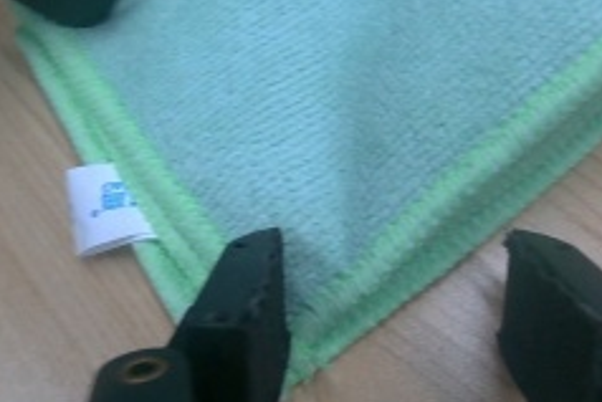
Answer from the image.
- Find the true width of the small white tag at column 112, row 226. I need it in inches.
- Something like 0.5 inches.
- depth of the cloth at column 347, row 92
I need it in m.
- It's about 0.122 metres away.
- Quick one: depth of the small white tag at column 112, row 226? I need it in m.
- The camera is 0.125 metres from the small white tag at column 112, row 226.
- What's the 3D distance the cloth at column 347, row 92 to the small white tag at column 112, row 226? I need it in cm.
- About 6.1 centimetres, straight-line.
